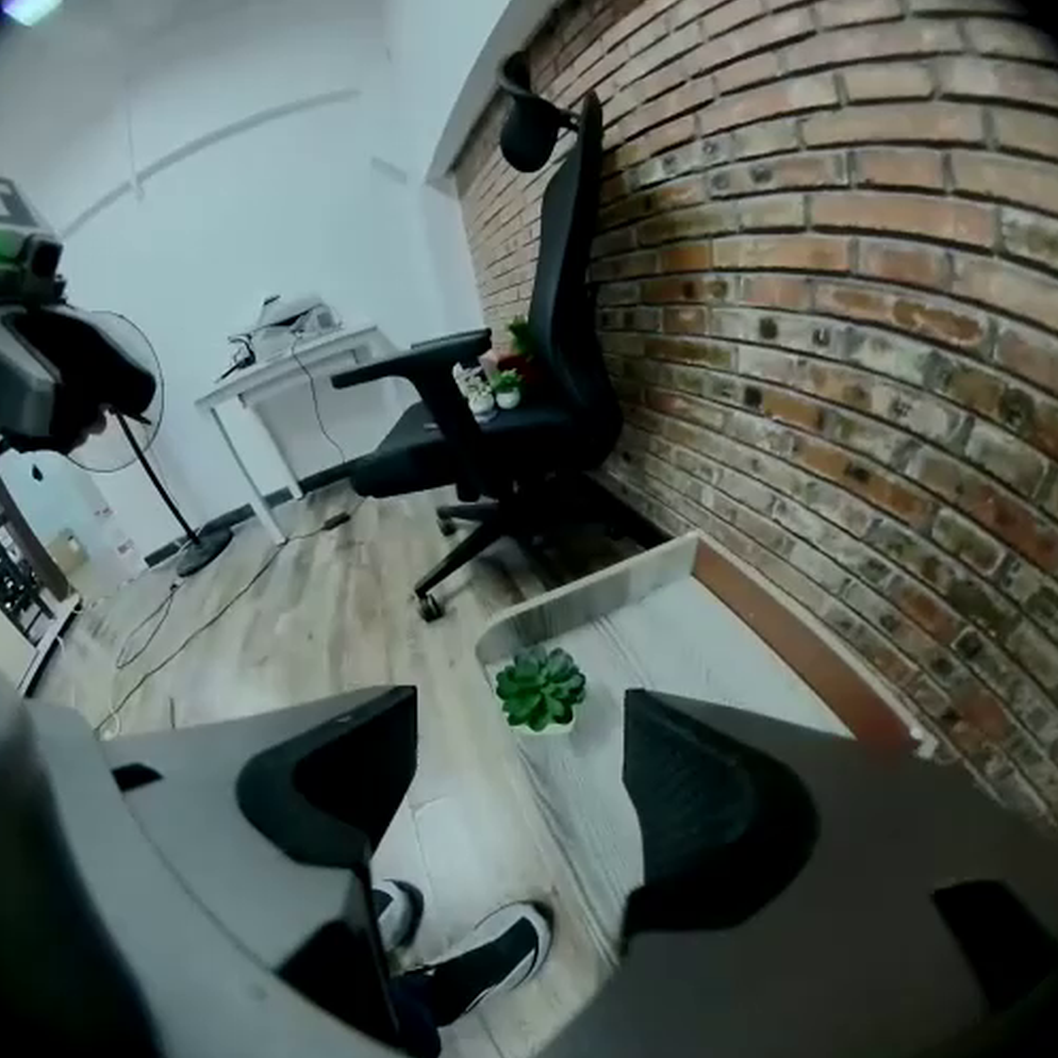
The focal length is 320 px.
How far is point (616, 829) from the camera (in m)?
0.197
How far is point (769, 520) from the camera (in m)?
0.514
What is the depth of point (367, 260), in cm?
125.1
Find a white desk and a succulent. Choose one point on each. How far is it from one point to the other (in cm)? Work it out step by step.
White desk: pixel (303, 365), depth ≈ 103.0 cm
Succulent: pixel (541, 688), depth ≈ 23.9 cm
Gap across the image ≈ 115.7 cm
Depth gap = 103.0 − 23.9 = 79.1 cm
Straight-line distance = √(gap across the image² + depth gap²) = √(115.7² + 79.1²) = 140.2 cm
